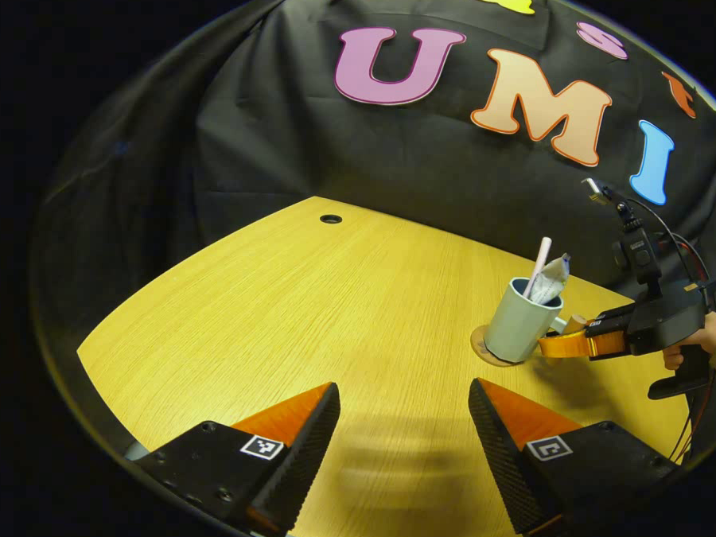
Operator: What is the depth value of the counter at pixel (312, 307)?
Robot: 32.6 centimetres.
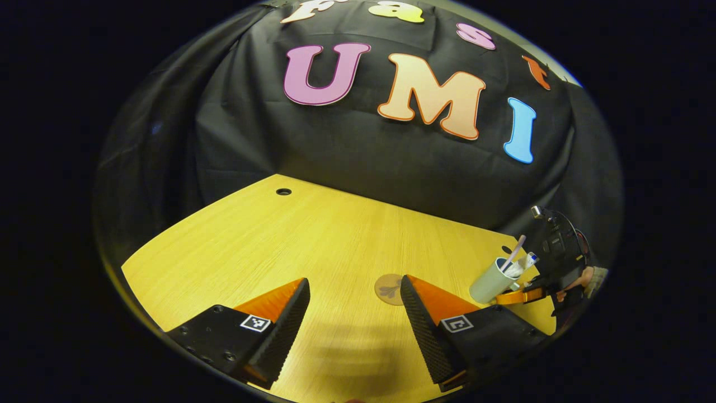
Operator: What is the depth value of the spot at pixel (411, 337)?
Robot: 19.3 centimetres.
